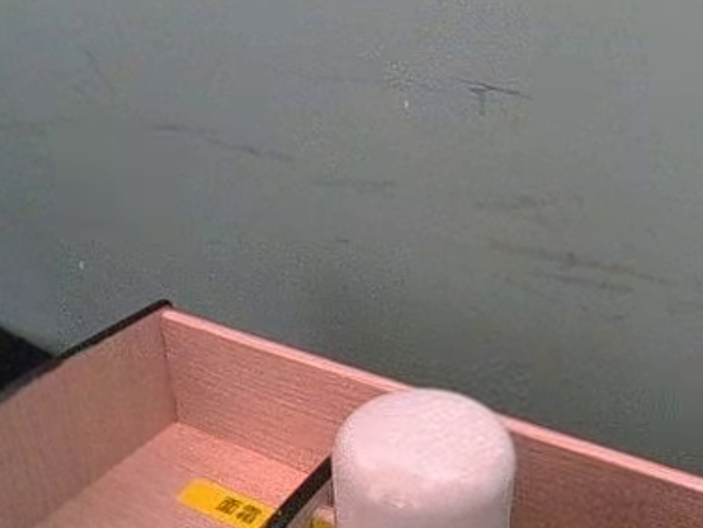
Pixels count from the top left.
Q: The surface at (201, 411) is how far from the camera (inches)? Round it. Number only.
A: 12
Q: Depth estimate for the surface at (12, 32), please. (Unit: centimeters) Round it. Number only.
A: 43
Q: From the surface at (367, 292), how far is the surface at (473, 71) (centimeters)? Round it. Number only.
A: 12
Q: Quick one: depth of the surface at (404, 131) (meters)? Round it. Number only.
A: 0.30
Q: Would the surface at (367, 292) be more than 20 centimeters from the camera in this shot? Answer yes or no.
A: yes
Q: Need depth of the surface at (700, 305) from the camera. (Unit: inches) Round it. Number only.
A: 10
